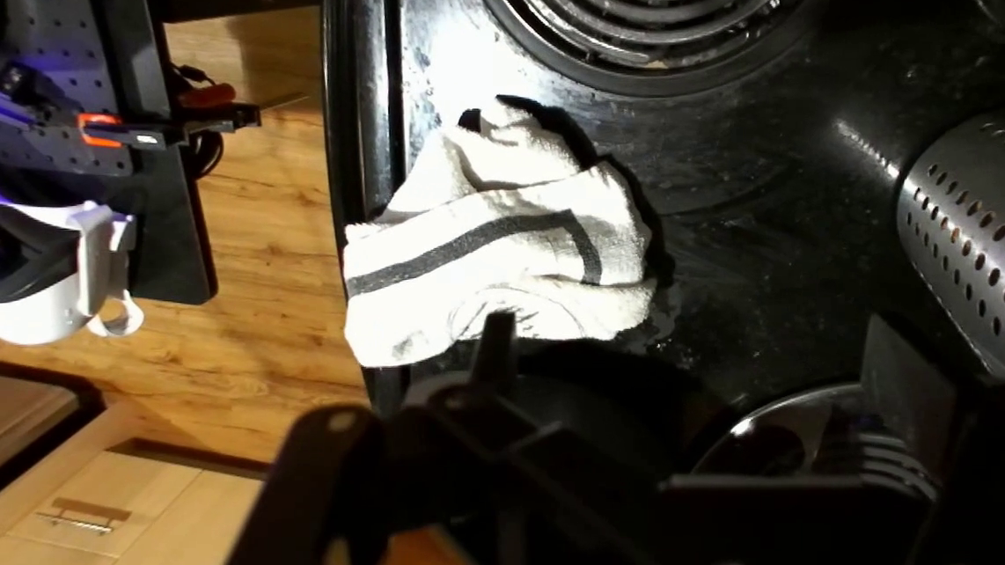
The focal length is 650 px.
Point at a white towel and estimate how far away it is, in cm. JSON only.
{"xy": [510, 232], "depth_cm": 37.2}
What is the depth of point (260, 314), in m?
1.68
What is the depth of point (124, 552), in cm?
164.7
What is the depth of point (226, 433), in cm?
189.6
